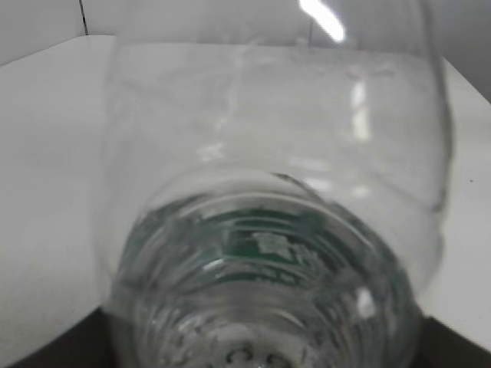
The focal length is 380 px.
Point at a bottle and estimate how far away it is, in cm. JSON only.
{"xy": [238, 111], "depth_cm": 38.2}
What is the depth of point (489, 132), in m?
0.343
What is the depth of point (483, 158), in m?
0.302
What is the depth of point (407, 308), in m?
0.087
